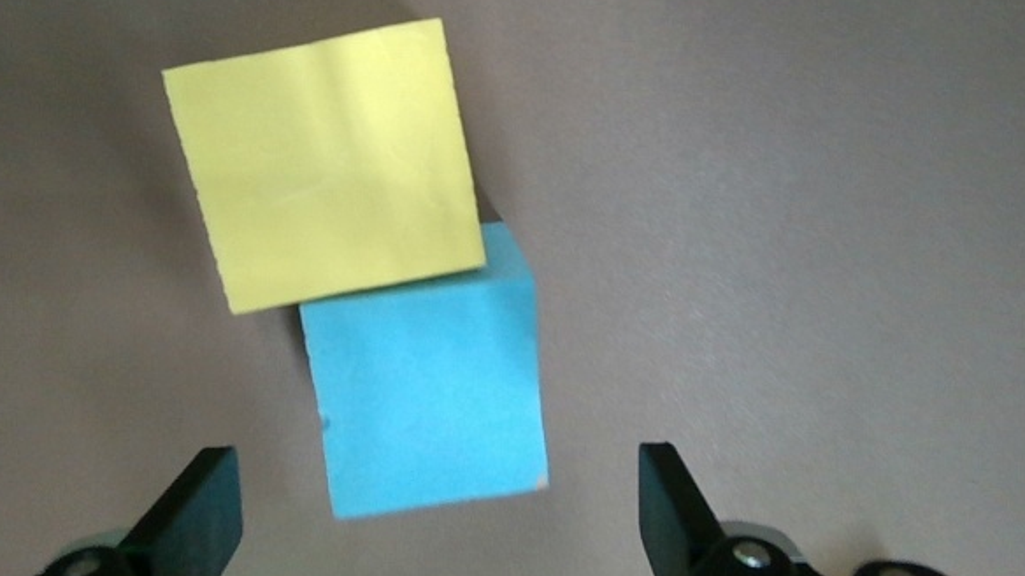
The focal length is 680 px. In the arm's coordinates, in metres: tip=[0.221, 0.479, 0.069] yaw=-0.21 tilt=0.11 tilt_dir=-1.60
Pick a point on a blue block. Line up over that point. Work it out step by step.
Blue block: pixel (423, 367)
Spot straight below the gripper: (442, 420)
Offset right in the image: about -0.004 m
Offset up in the image: about 0.015 m
Image right, in the arm's axes = (cos(yaw), sin(yaw)) = (cos(-0.21), sin(-0.21)) = (0.978, -0.208)
Image up, in the arm's axes = (-sin(yaw), cos(yaw)) = (0.208, 0.978)
Move = offset right * image right + offset up * image up = -0.004 * (0.978, -0.208) + 0.015 * (0.208, 0.978) = (-0.001, 0.016) m
Target = tip + move = (0.221, 0.479) + (-0.001, 0.016) = (0.220, 0.495) m
Distance to move = sqrt((-0.001)^2 + 0.016^2) = 0.016 m
Lined up before the move (within 0.02 m)? 0.016 < 0.02, so yes
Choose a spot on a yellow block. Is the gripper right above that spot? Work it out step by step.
Yellow block: pixel (327, 157)
Spot straight below the gripper: (442, 420)
Offset right in the image: about -0.024 m
Offset up in the image: about 0.070 m
Image right, in the arm's axes = (cos(yaw), sin(yaw)) = (cos(-0.21), sin(-0.21)) = (0.978, -0.208)
Image up, in the arm's axes = (-sin(yaw), cos(yaw)) = (0.208, 0.978)
Move = offset right * image right + offset up * image up = -0.024 * (0.978, -0.208) + 0.070 * (0.208, 0.978) = (-0.009, 0.073) m
Target = tip + move = (0.221, 0.479) + (-0.009, 0.073) = (0.212, 0.552) m
Distance to move = sqrt((-0.009)^2 + 0.073^2) = 0.074 m
Lined up (within 0.02 m)? 0.074 >= 0.02, so no
